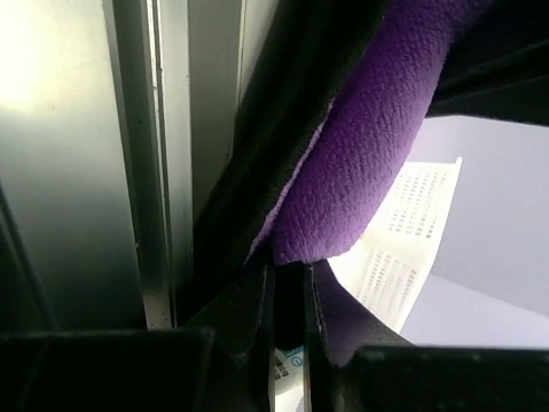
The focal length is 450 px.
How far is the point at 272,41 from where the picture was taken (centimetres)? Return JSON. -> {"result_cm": 11.5}
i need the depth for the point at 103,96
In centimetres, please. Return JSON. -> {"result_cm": 6.5}
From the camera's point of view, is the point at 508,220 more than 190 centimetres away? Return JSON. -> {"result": false}
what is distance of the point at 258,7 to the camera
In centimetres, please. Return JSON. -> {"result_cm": 10.3}
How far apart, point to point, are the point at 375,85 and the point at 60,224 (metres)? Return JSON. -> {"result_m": 0.094}
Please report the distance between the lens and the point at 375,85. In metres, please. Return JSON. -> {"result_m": 0.129}
